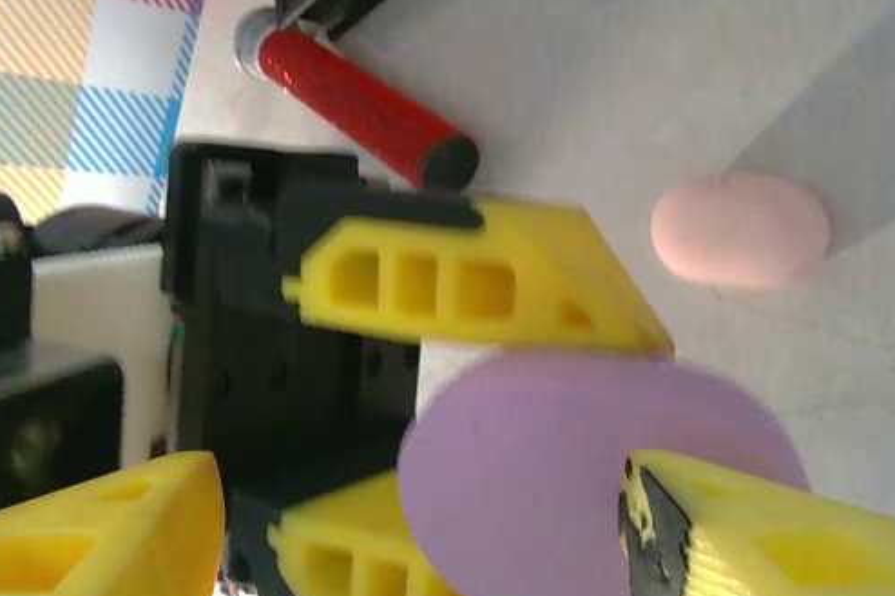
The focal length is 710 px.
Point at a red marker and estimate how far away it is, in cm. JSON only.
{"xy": [363, 113], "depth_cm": 40.3}
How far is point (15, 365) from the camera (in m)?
0.110
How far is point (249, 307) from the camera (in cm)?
13.7
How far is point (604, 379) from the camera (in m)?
0.101
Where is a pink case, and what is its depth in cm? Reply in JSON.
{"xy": [740, 230], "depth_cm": 25.1}
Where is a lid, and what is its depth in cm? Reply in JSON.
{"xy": [600, 479], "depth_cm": 9.9}
